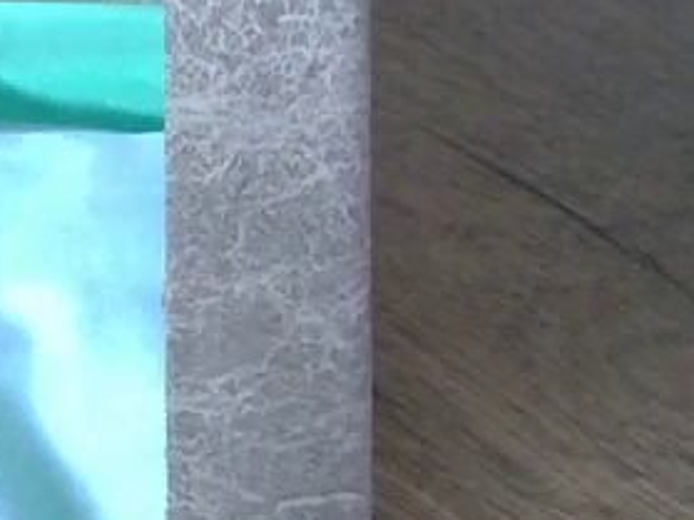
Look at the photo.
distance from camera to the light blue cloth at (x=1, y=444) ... 14.0 cm
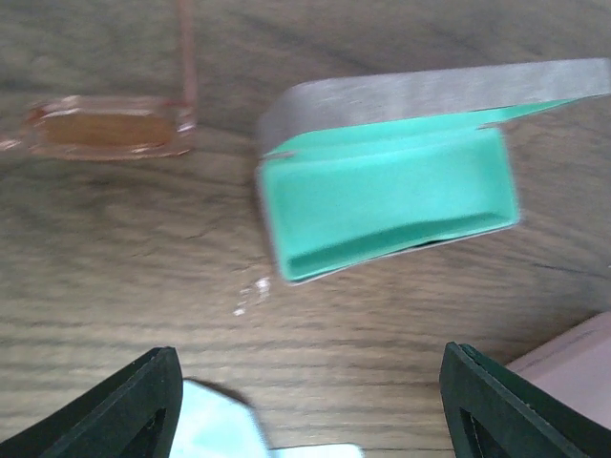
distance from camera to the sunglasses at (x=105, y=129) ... 17.7 cm
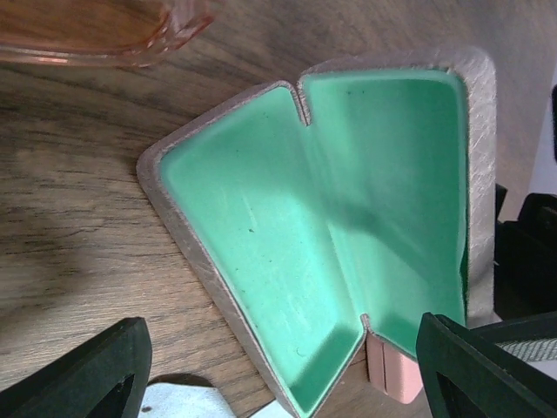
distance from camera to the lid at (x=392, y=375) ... 23.6 cm
